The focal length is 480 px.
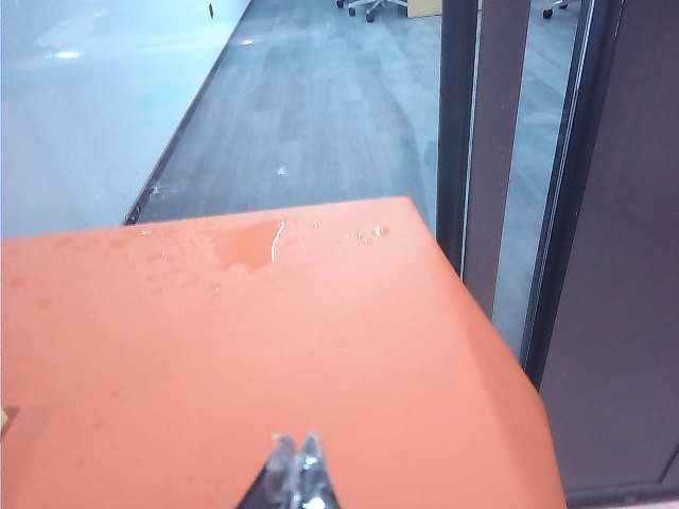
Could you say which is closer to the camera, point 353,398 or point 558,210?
point 353,398

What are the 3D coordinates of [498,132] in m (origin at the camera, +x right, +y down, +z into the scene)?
(0.142, -0.113, 0.452)

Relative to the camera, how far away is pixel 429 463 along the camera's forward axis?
261mm

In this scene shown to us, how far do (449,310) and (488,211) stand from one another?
181 millimetres

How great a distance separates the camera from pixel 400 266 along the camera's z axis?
402mm

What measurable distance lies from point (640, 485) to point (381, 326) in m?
0.763

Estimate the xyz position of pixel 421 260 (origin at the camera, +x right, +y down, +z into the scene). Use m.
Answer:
(0.064, 0.006, 0.407)

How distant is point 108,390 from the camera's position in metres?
0.322

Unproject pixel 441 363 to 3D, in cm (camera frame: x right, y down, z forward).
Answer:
(6.3, 7.2, 31.6)

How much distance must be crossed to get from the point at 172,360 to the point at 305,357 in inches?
3.72

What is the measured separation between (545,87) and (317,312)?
0.285 meters

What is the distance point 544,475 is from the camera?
9.92 inches

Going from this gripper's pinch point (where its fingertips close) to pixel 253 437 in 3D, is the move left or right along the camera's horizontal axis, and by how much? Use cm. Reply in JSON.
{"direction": "left", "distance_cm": 4.5}

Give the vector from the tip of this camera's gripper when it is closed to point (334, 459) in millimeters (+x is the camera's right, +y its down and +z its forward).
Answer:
(3, 77, 172)

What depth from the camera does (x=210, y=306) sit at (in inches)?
15.06

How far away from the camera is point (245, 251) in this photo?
439 millimetres

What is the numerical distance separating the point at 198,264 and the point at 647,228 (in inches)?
18.52

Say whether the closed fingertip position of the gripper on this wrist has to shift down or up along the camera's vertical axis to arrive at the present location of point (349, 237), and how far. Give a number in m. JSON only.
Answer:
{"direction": "up", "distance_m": 0.052}

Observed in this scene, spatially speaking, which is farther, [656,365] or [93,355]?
[656,365]

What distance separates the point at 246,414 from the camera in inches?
11.71

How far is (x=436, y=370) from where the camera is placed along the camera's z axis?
0.311 metres

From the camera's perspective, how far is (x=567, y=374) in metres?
0.657

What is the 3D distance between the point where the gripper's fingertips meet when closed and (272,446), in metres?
0.196

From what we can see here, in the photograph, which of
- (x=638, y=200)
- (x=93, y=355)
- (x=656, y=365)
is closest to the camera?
(x=93, y=355)

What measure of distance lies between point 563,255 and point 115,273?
463 millimetres

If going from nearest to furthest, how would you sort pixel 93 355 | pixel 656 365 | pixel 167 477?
1. pixel 167 477
2. pixel 93 355
3. pixel 656 365
